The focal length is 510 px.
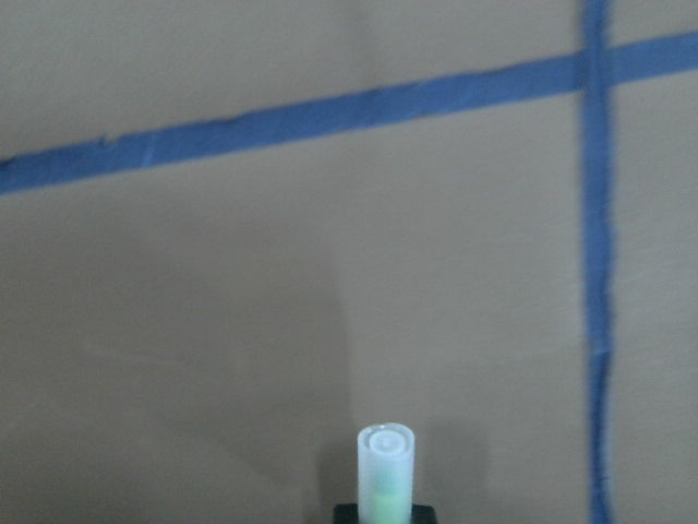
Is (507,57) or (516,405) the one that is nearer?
(507,57)

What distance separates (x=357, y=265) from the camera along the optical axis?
0.168 metres

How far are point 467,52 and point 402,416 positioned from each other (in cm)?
12.2

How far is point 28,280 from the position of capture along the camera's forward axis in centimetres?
16.7

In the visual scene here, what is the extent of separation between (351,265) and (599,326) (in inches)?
3.49

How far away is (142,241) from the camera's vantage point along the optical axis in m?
0.167

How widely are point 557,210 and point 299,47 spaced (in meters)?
0.098

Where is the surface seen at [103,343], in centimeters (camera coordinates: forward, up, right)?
(17.4, -2.7, -8.4)

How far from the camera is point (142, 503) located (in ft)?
0.606

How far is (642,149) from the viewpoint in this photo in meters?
0.163

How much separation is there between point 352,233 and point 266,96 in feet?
0.164

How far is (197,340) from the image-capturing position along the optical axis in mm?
174

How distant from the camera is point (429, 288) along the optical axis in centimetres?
17.1

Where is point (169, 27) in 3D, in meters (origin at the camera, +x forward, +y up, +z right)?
(0.151, 0.071, -0.054)

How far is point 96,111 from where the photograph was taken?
0.156 meters

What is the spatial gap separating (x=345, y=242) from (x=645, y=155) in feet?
0.331

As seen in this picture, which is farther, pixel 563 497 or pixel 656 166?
pixel 563 497

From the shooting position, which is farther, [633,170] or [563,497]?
[563,497]

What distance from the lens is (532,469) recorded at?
0.183 meters

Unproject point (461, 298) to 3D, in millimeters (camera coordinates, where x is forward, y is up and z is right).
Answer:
(172, -11, 38)

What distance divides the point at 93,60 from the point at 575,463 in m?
0.210
